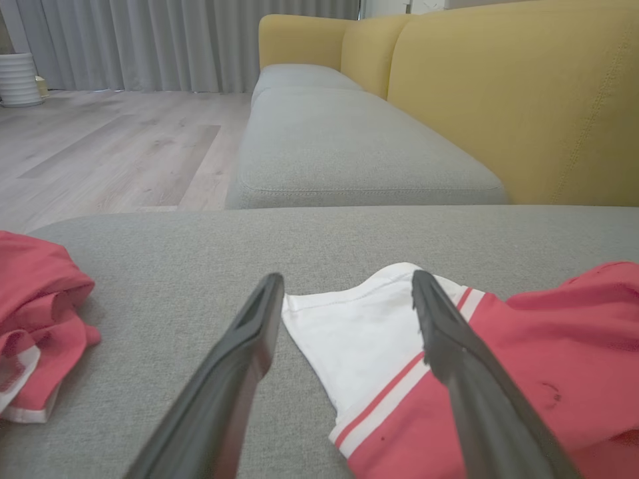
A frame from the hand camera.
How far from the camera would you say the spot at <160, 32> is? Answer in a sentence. Seen from the camera, the spot at <160, 32> lies at a depth of 124.8 inches.
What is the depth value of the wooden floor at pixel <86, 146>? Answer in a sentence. The depth at the wooden floor at pixel <86, 146> is 71.7 inches.
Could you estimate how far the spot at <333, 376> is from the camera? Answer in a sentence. From the viewpoint of this photo, the spot at <333, 376> is 7.8 inches away.
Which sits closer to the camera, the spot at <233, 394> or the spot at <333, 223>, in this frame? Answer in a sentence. For the spot at <233, 394> versus the spot at <333, 223>, closer to the camera is the spot at <233, 394>.
